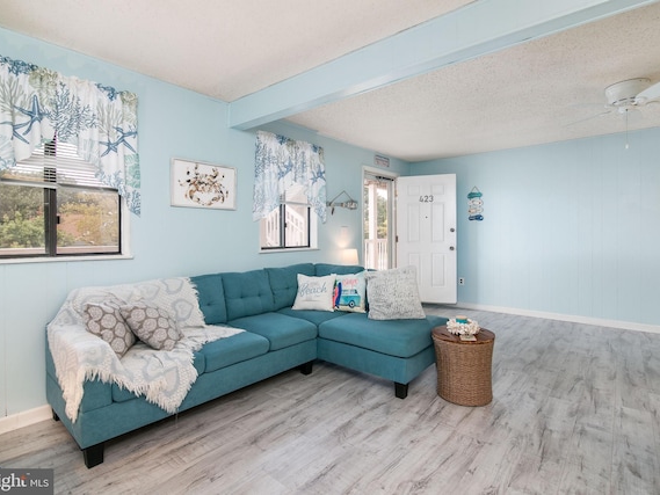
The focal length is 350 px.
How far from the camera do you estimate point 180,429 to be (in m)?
2.22

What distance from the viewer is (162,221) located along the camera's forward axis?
9.87 feet

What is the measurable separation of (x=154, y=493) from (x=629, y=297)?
532 centimetres

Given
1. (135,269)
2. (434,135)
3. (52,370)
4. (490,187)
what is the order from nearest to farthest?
(52,370) < (135,269) < (434,135) < (490,187)

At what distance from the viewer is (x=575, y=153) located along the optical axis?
4.56 metres

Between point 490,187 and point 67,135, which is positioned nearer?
point 67,135

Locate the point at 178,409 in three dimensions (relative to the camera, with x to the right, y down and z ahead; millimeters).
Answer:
(-918, 986, 2140)

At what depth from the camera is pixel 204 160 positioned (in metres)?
3.28

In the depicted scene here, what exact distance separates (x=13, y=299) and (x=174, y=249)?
1079 millimetres

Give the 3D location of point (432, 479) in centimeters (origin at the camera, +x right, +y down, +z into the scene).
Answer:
(52, 117, 171)

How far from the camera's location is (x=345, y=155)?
4.84m

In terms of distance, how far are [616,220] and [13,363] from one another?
20.3ft

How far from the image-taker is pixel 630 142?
4201 millimetres

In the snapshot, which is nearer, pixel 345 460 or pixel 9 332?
pixel 345 460

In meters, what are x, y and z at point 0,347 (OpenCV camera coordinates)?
(-2.07, 0.63, 2.27)

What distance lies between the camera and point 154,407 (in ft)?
6.71

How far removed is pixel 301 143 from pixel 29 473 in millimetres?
3562

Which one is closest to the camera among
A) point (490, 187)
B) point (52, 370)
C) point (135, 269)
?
point (52, 370)

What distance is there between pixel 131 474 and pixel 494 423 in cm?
212

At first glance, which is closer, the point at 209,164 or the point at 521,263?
the point at 209,164

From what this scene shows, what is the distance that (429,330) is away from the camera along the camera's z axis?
2.77m

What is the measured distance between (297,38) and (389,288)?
6.63 feet

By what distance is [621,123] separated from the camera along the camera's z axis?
12.7 feet
